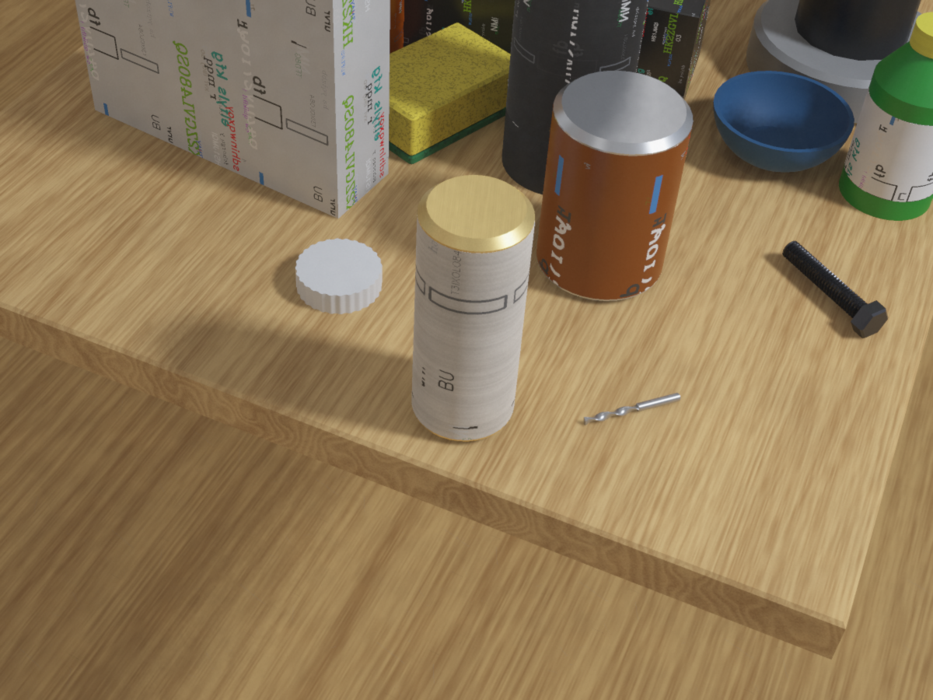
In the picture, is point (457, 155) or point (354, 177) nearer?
point (354, 177)

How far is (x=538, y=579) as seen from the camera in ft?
5.10

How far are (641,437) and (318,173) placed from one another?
0.25 metres

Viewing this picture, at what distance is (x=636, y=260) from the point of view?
715 millimetres

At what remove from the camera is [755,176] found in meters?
0.83

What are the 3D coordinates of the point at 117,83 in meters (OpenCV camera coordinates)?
(-0.218, -0.167, 0.812)

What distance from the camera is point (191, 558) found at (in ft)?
5.09

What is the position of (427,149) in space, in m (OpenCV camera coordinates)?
(-0.025, -0.127, 0.821)

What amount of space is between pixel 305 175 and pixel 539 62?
0.500 ft

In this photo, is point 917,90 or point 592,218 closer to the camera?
point 592,218

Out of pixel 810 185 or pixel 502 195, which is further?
pixel 810 185

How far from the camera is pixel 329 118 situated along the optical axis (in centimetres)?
72.9

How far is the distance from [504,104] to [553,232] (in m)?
0.17

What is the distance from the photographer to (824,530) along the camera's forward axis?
0.63m

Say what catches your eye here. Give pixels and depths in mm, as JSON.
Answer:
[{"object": "sponge", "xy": [444, 91], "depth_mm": 814}]

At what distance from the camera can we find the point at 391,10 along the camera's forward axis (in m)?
0.84

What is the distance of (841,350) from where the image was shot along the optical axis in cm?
72.0

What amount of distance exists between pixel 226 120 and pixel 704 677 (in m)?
0.96
